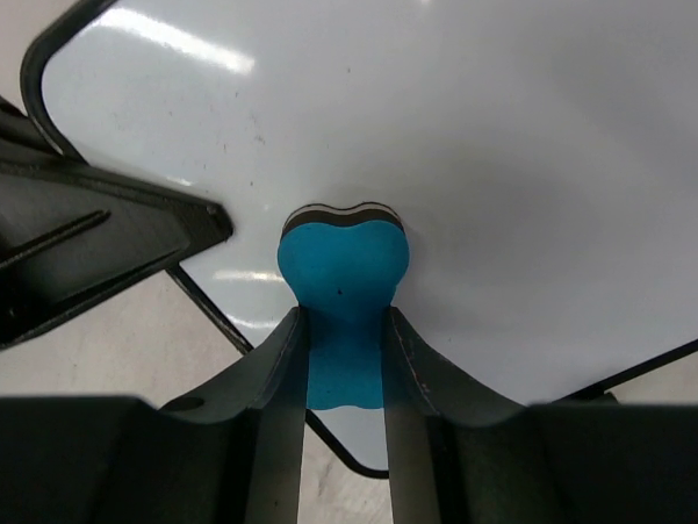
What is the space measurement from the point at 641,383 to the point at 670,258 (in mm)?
68

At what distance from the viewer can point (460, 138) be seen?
14.7cm

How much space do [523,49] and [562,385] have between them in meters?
0.133

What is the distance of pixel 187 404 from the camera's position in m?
0.071

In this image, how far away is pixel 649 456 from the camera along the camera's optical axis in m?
0.032

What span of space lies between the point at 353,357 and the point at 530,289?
0.072m

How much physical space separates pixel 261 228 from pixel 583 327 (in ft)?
0.428

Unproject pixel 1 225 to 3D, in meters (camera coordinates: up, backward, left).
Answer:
(0.011, -0.140, 0.109)

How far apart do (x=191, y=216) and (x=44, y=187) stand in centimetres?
4.3

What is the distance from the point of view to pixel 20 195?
0.137 m

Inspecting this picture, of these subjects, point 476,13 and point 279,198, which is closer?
point 476,13

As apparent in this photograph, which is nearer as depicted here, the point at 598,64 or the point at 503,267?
the point at 598,64

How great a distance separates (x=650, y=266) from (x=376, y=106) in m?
0.119

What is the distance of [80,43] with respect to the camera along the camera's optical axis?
0.130 meters

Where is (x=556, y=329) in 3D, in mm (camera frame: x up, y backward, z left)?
(-27, -179, -82)

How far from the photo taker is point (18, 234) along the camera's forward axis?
5.59 inches

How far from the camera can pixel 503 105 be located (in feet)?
0.467

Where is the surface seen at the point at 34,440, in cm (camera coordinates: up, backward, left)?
(-1.3, -3.3, 2.3)

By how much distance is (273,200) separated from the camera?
0.154 m

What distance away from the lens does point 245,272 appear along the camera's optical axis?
0.537 ft

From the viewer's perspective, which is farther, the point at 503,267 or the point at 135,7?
the point at 503,267
